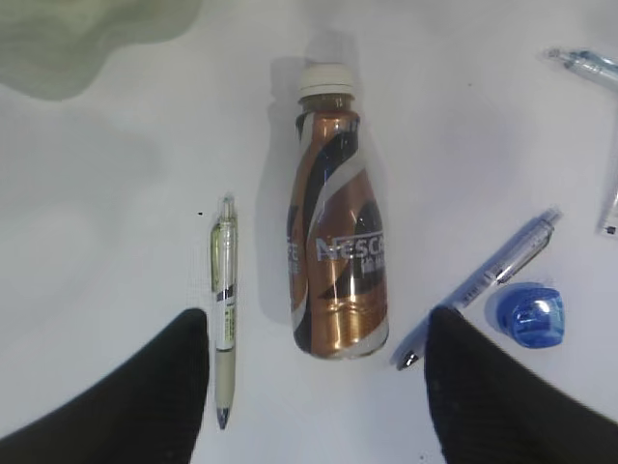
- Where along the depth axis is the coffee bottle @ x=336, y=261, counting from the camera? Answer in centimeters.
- 25.3cm
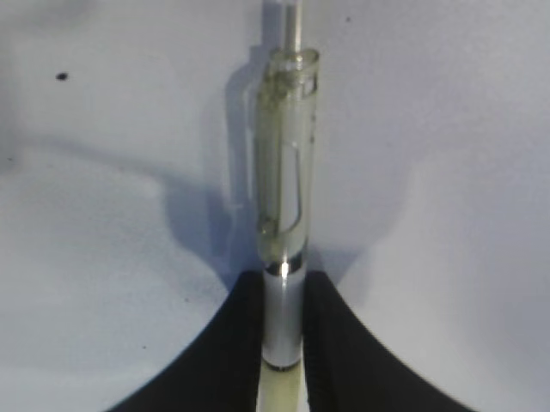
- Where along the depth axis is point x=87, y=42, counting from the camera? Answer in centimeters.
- 8.9cm
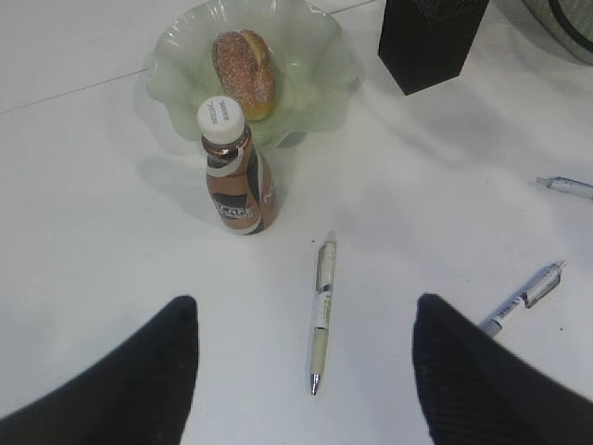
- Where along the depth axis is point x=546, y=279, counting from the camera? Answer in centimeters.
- 41.6cm
